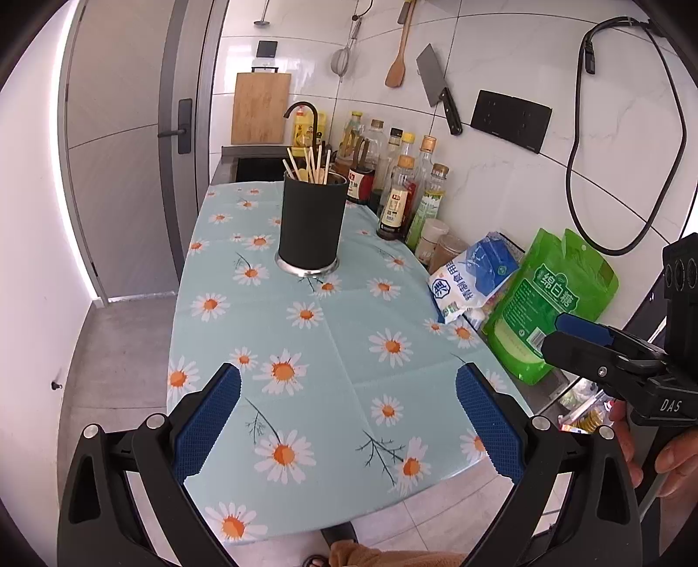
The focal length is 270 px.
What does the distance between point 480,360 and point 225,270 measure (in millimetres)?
448

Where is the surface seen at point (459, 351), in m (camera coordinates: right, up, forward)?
(0.169, -0.093, 0.389)

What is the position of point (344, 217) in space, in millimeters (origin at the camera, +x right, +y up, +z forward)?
(-15, 190, 676)

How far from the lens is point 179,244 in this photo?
1298 millimetres

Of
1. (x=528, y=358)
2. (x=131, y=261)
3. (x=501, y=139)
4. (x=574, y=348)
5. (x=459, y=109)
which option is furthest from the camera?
(x=131, y=261)

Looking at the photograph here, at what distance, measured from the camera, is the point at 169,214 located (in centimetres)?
116.6

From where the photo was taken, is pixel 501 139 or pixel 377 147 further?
pixel 377 147

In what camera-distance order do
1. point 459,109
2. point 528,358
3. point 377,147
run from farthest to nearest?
1. point 377,147
2. point 459,109
3. point 528,358

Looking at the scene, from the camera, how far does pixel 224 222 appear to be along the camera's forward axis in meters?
0.566

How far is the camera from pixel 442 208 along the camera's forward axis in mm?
573

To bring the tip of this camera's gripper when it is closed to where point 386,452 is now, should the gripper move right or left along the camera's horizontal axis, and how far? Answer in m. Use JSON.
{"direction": "right", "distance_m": 0.039}

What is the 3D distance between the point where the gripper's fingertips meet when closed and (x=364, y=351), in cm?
23.4

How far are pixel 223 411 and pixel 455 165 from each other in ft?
1.955

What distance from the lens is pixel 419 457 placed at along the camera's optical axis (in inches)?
9.90

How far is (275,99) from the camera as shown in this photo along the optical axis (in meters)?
0.973

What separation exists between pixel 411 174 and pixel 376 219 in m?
0.189

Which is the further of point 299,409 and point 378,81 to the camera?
point 378,81

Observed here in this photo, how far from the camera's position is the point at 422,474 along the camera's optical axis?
0.235 meters

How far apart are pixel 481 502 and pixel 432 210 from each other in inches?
50.34

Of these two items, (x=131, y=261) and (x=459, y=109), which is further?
(x=131, y=261)

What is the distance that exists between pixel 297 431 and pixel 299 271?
277 millimetres

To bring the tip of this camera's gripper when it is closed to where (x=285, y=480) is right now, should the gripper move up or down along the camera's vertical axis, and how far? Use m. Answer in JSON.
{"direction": "down", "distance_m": 0.150}

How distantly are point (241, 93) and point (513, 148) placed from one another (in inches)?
44.70

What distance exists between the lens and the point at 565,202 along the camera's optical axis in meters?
0.296

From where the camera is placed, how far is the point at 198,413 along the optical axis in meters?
0.073

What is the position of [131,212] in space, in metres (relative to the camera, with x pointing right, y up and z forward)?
(-1.182, 0.429, 1.049)

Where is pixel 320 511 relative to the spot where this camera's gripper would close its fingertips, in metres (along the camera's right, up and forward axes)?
(-0.028, -0.174, 0.061)
